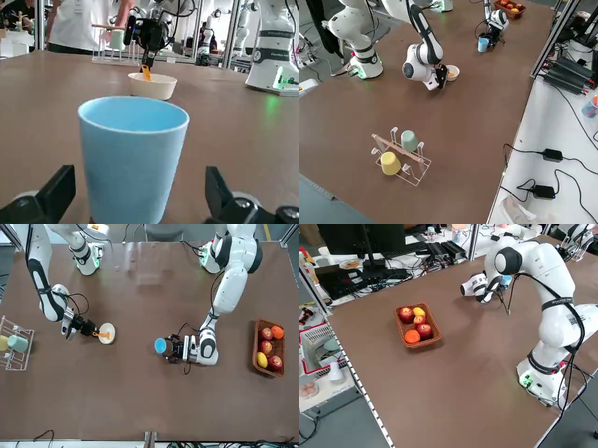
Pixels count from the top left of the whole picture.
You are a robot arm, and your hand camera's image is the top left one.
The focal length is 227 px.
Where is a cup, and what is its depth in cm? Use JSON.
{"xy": [132, 163], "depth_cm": 13.1}
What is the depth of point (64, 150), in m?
0.262
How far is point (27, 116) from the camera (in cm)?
35.0
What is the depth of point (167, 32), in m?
0.669
